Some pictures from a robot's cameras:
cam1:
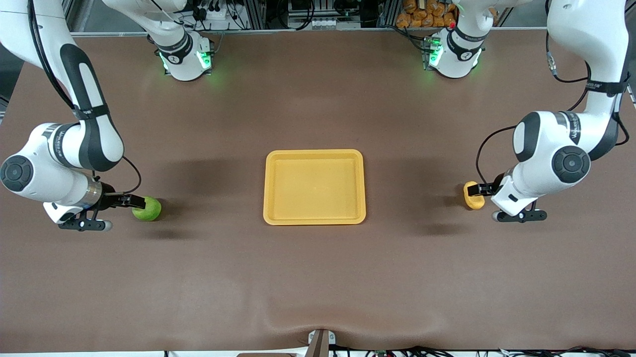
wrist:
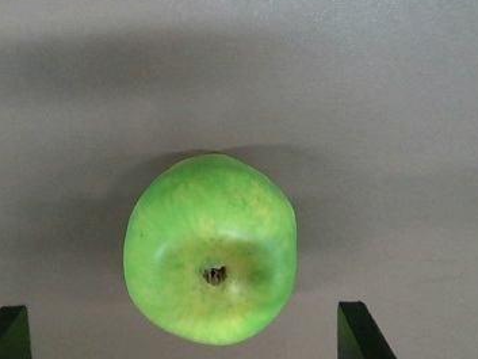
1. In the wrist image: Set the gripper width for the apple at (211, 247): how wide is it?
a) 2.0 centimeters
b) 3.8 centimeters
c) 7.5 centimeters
c)
